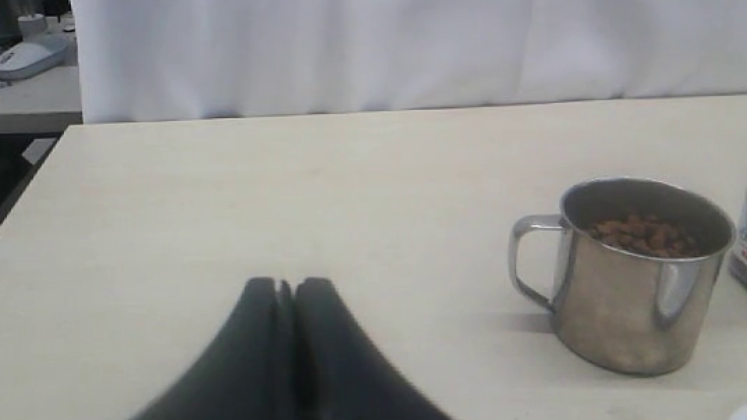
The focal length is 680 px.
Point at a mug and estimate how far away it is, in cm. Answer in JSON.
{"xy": [628, 310], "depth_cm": 35.2}
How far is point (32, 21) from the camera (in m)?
0.992
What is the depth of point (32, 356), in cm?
41.0
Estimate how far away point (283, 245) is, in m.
0.498
